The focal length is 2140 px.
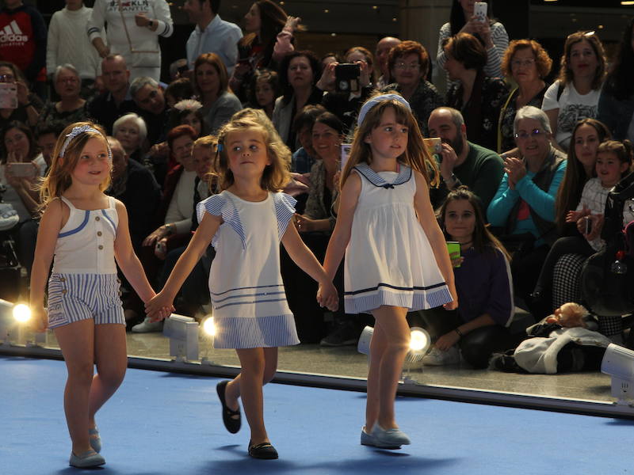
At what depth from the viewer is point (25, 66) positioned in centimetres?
2110

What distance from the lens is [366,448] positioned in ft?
27.3

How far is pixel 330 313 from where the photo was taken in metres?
14.1

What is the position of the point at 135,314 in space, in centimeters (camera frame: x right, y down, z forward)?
(-130, 55, 1538)

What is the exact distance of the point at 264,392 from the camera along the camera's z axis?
1073 centimetres

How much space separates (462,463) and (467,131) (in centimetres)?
769

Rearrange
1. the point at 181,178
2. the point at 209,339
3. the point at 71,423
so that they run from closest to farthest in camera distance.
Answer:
1. the point at 71,423
2. the point at 209,339
3. the point at 181,178

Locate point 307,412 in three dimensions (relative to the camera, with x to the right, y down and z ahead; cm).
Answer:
(-5, 80, 977)

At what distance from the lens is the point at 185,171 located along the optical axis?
15.7 m

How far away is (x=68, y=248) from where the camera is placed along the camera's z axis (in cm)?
804

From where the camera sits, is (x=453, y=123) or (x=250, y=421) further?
(x=453, y=123)

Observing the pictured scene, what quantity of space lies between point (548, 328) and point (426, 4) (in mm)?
12949

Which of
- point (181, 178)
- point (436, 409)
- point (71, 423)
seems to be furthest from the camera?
point (181, 178)

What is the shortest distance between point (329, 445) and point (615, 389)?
5.43 ft

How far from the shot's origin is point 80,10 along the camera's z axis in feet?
68.9

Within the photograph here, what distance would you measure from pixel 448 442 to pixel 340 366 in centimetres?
353

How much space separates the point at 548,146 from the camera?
527 inches

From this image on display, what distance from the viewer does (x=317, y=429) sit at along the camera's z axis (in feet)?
29.7

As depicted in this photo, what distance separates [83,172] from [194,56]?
36.9 feet

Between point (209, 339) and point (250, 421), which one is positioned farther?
point (209, 339)

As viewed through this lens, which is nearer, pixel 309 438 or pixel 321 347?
pixel 309 438

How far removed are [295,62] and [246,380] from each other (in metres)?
8.21

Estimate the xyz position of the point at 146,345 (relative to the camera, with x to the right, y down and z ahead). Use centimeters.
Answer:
(-109, 69, 1365)
